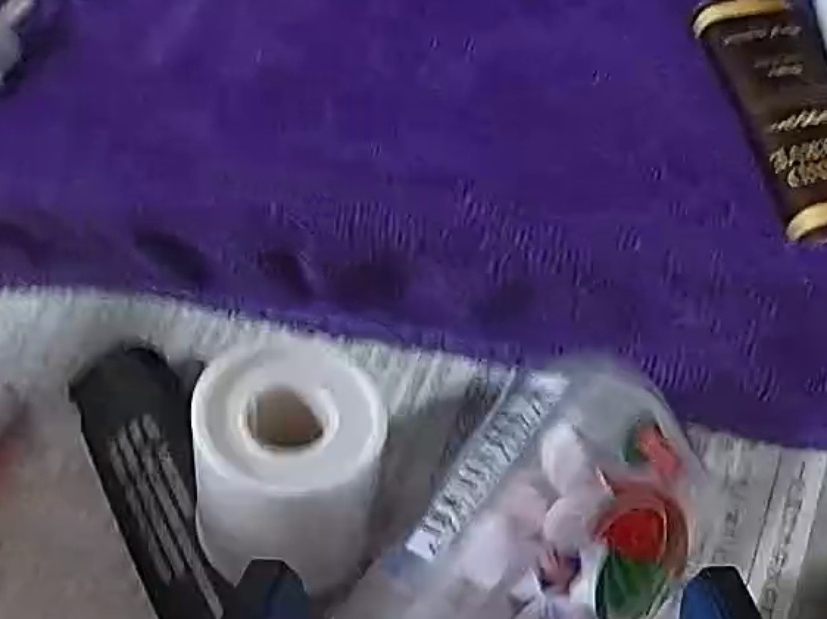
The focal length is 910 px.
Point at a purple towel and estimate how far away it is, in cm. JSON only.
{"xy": [414, 96], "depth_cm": 18.8}
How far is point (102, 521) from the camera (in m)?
0.16
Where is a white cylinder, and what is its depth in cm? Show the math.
Location: (283, 421)
Edges: (193, 448), (378, 480)
Apparent size = √((378 - 193)² + (480 - 448)²) = 188 px
Real size ≈ 2.6 cm
Depth = focal length × real size / apparent size = 910 × 2.6 / 188 = 12.6 cm
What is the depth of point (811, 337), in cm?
12.3
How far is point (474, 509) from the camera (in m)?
0.11
